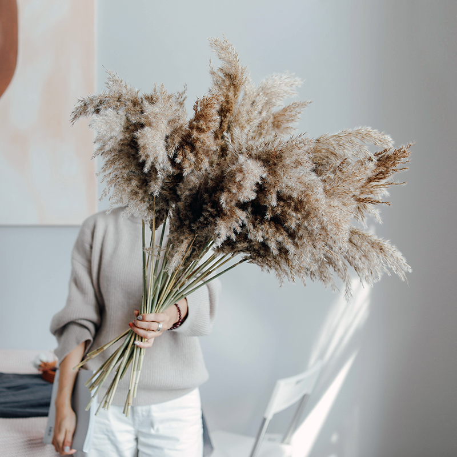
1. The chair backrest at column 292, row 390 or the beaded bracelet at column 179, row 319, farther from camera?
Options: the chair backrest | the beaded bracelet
the chair backrest
